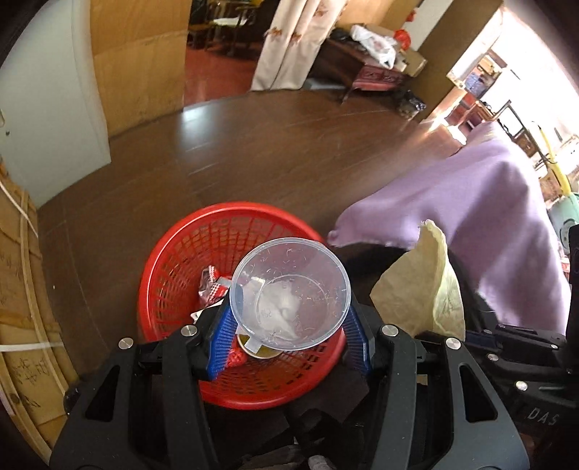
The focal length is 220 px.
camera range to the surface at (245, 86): 58 inches
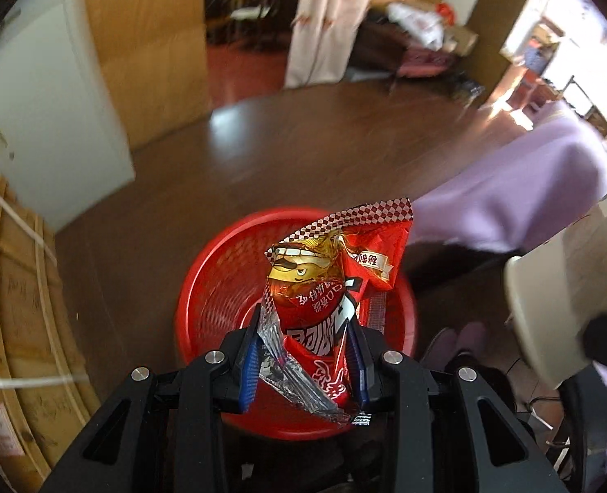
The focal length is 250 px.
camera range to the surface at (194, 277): 7 inches
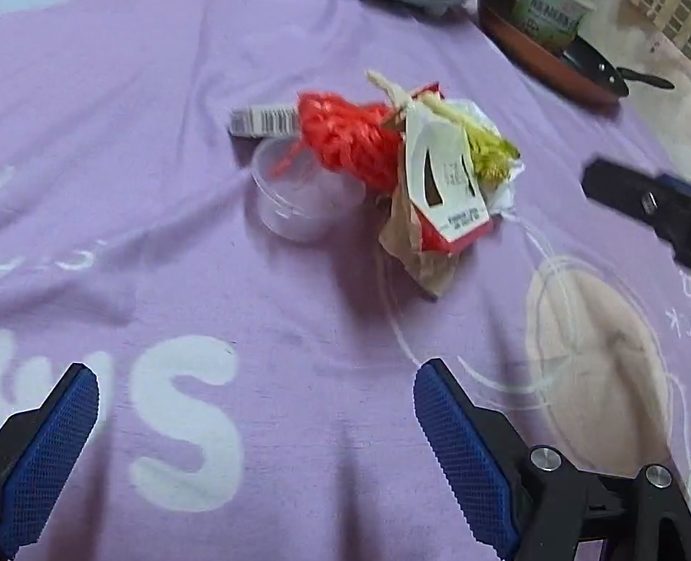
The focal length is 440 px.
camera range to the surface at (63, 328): 6 inches
